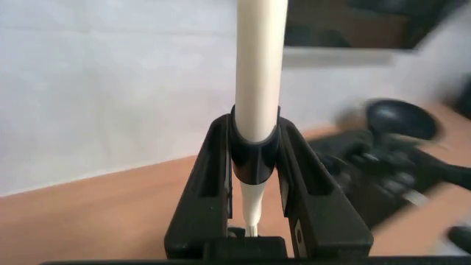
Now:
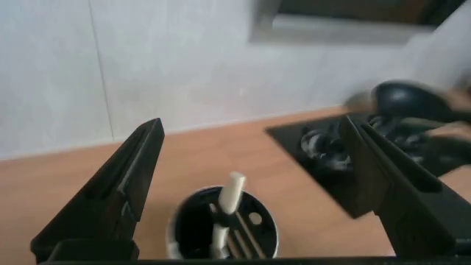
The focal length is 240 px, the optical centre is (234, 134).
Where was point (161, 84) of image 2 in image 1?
[156, 113]
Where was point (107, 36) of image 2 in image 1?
[101, 70]
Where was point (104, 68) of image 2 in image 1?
[98, 100]
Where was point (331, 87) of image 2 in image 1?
[322, 106]
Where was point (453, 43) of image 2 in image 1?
[434, 61]
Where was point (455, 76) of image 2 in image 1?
[438, 91]
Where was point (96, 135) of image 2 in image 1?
[89, 167]
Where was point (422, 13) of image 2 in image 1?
[405, 37]
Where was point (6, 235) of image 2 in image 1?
out of view
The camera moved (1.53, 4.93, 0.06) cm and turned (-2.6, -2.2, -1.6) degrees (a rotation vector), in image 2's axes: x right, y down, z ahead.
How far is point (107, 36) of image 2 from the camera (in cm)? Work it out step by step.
Match in image 1: (101, 70)
Lens distortion: small
Corrected for the turn = (101, 70) rotated by (2.6, 2.2, 1.6) degrees = (113, 56)
Shift in y = 56 − 36 = 20 px
Pixels from centre = 56 − 134 = -78 px
Depth = (focal length × move down − pixels from centre × move ahead) / shift = (240 × 4.93 − (-78) × 0.06) / 20 = (1183.2 − (-4.68)) / 20 = 1187.88 / 20 = 59.4 cm
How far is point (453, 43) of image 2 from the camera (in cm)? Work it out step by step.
Match in image 1: (434, 61)
Lens distortion: too large to triangulate
Estimated depth ≈ 123.6 cm
